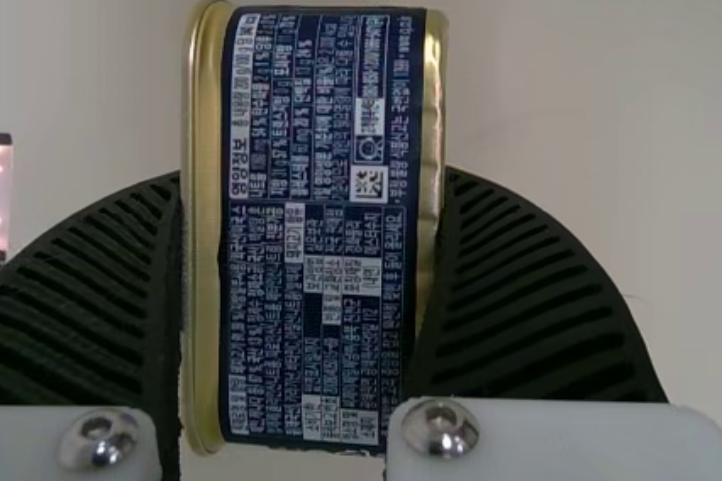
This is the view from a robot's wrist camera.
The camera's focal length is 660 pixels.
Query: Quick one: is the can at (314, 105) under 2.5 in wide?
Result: yes
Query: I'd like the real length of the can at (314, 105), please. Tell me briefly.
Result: around 3.1 in
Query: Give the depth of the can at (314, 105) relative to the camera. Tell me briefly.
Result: Somewhere near 4.6 in.
